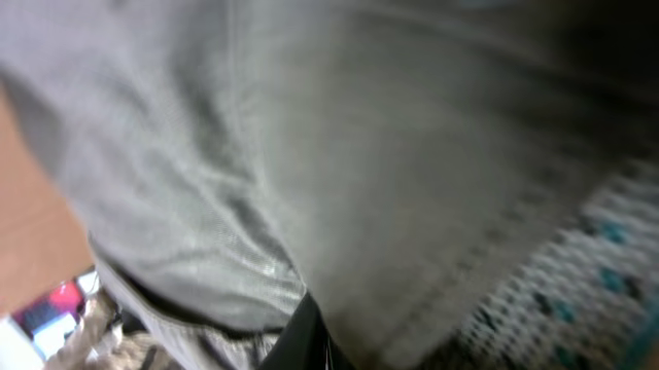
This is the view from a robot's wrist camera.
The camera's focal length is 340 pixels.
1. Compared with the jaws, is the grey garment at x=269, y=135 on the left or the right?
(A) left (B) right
(A) left
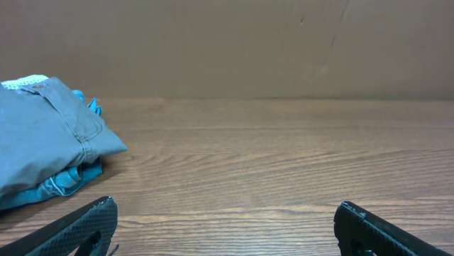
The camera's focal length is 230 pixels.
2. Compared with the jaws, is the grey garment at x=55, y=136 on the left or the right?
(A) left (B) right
(A) left
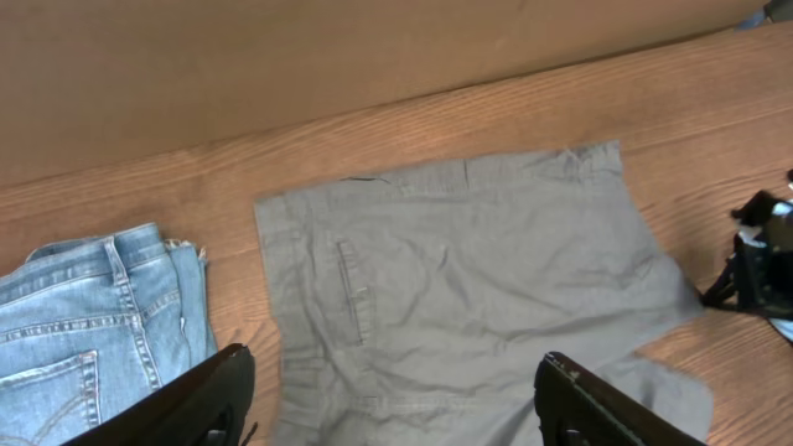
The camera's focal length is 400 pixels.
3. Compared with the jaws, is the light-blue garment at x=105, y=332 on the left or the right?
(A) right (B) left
(B) left
